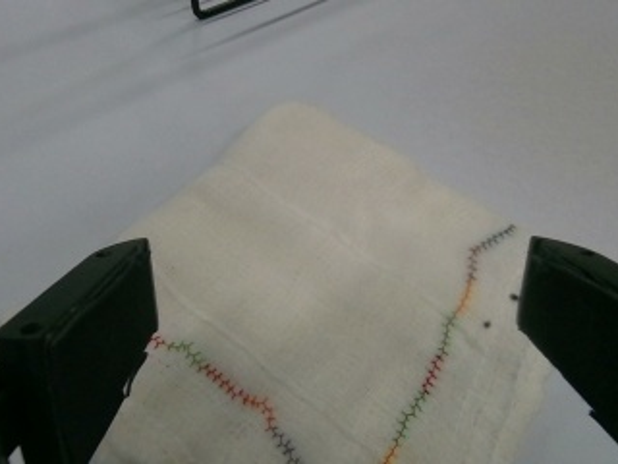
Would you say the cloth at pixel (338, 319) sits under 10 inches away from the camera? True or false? true
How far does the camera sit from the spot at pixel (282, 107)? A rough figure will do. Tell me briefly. 8 inches.
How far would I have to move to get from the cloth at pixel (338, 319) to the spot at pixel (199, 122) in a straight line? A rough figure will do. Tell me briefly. About 4 inches, straight-line.
